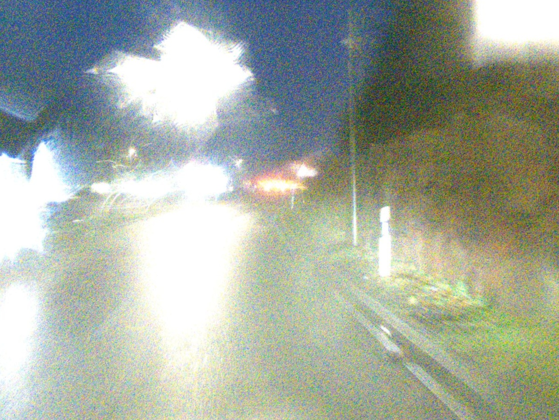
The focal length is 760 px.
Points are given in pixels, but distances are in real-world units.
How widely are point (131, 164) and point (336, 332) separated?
4578cm

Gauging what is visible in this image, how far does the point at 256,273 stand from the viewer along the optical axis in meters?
12.9

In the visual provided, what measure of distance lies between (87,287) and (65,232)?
10068 millimetres

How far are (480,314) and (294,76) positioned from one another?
45543 millimetres

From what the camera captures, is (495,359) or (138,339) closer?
(495,359)

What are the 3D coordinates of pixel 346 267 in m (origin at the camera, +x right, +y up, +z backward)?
(1.12, -0.92, -12.98)

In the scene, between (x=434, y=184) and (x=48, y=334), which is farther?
(x=434, y=184)

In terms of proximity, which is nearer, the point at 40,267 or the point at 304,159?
the point at 40,267

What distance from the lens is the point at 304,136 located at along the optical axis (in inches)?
2092

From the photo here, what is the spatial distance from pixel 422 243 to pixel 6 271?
708 cm

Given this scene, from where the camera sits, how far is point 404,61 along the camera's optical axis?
32.8m

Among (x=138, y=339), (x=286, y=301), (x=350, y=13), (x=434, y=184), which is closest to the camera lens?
(x=138, y=339)

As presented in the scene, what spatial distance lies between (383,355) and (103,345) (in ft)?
8.83

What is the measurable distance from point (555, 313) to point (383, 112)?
1001 inches

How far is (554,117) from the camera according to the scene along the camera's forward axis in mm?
6932

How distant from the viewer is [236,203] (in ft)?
175

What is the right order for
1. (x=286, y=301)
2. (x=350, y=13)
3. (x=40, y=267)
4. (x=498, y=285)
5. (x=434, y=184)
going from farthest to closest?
(x=350, y=13) → (x=40, y=267) → (x=434, y=184) → (x=286, y=301) → (x=498, y=285)

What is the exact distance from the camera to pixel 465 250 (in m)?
9.82

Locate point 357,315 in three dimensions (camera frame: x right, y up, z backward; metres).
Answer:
(0.93, -1.20, -9.24)

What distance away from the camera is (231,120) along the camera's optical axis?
174 ft

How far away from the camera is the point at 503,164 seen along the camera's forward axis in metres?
8.56

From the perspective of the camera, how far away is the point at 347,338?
7761 mm

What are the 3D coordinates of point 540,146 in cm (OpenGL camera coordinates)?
(256, 60, -759)
